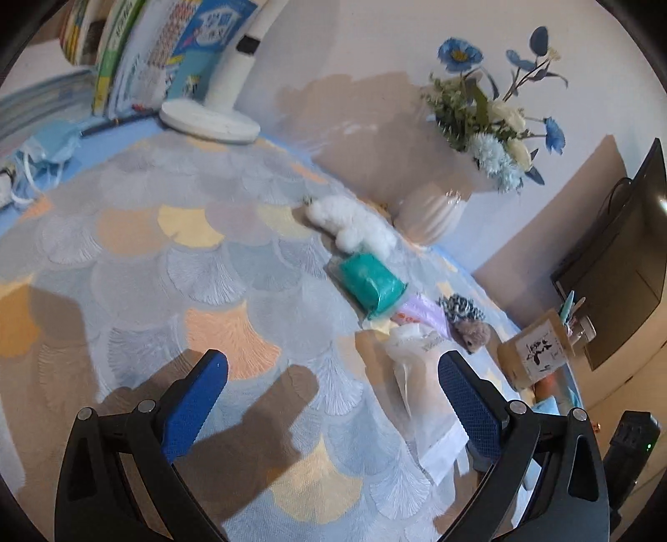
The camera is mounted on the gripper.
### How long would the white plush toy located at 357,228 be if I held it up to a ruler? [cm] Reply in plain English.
Maybe 8.8 centimetres.

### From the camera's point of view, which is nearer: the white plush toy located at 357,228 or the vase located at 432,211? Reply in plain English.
Should be the white plush toy.

